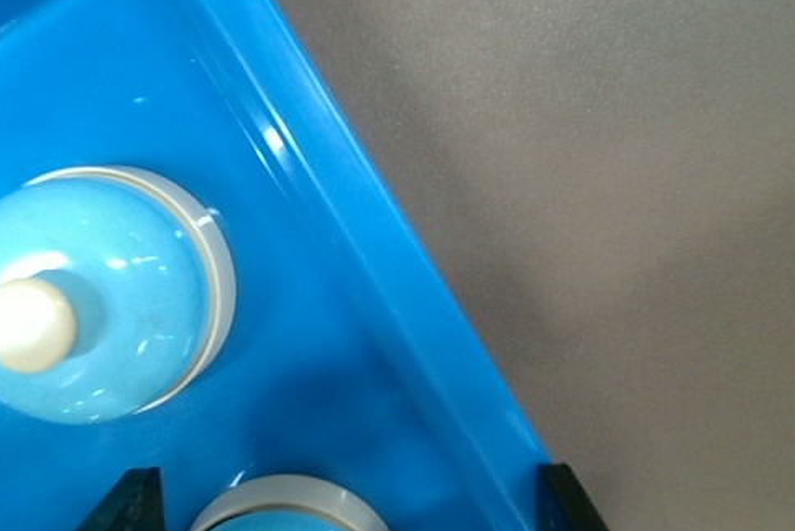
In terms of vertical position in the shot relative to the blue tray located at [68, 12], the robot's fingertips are further down.
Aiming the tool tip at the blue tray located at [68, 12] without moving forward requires 71 millimeters left and 119 millimeters up.
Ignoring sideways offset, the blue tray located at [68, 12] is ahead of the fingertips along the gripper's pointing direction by 11 millimeters.
